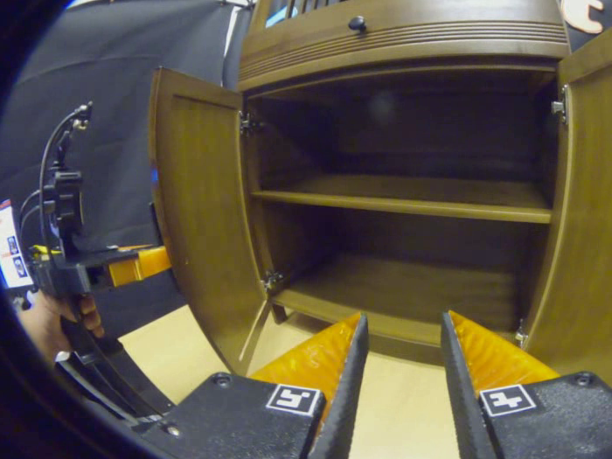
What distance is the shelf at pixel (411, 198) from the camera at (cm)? 39.4 centimeters
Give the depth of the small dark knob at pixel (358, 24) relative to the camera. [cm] 29.0 centimeters
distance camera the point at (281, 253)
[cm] 66.4 centimeters
